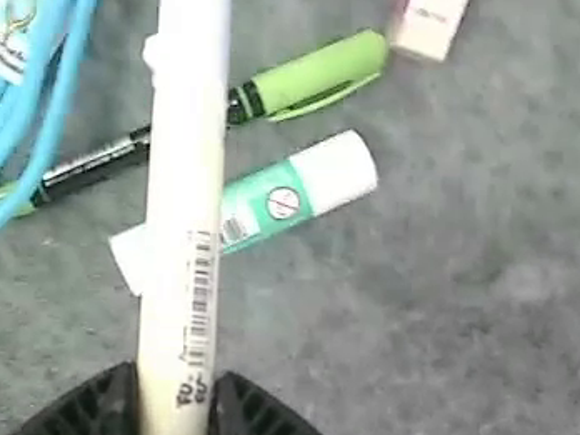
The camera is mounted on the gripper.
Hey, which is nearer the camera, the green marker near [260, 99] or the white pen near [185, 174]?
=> white pen
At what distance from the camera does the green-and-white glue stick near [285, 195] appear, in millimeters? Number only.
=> 223
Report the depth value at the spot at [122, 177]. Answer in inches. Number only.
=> 9.1
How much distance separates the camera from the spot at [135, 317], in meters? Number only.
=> 0.237
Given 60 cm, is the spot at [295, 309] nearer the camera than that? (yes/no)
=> yes
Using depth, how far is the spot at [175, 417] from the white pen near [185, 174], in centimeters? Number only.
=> 4.4
